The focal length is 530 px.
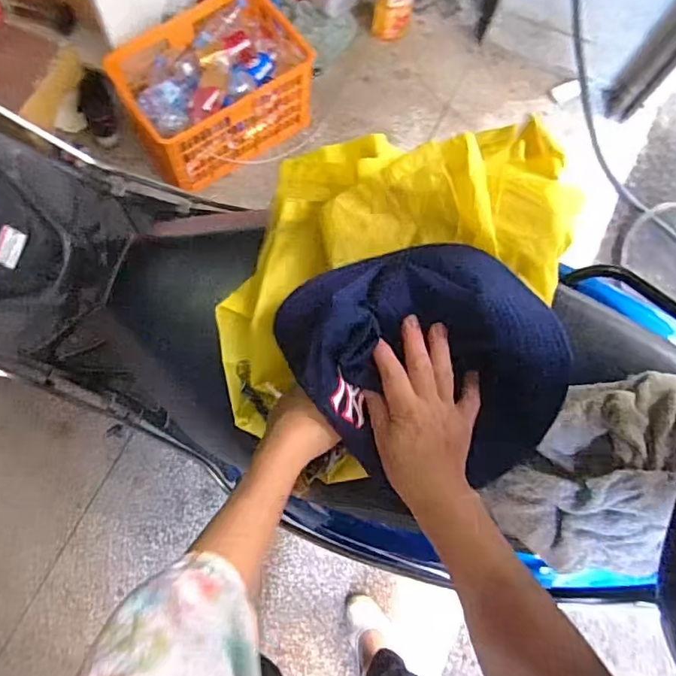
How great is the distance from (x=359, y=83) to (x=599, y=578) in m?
1.442

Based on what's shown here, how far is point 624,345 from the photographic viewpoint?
0.554 meters

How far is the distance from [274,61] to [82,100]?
581 mm

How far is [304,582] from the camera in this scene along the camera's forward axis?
1174 millimetres

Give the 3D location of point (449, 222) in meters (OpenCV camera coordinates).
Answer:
(0.100, -0.107, 0.510)

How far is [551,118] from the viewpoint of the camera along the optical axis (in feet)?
5.080

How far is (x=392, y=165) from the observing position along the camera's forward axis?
0.511 metres

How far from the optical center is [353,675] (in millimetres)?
1113

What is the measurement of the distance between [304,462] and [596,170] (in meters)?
1.409

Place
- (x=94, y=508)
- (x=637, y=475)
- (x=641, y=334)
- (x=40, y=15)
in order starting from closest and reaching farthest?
(x=637, y=475)
(x=641, y=334)
(x=94, y=508)
(x=40, y=15)

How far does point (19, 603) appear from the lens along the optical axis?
111.1cm

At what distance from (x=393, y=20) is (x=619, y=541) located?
1.464 metres

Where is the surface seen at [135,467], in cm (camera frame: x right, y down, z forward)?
(-49.1, 31.3, 122.3)

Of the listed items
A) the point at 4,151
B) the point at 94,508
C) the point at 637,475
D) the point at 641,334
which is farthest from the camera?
the point at 94,508

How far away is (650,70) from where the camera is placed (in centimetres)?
140.3

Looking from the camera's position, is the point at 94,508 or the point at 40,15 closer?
the point at 94,508

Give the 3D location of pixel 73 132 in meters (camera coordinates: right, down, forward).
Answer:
(-0.752, -0.580, 1.432)

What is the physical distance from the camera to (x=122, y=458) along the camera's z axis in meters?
1.228

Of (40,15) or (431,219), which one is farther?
(40,15)

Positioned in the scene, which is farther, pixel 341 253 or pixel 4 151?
pixel 4 151

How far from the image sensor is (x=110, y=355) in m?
1.041

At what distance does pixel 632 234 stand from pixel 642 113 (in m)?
0.353

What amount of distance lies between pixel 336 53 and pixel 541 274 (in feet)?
4.369
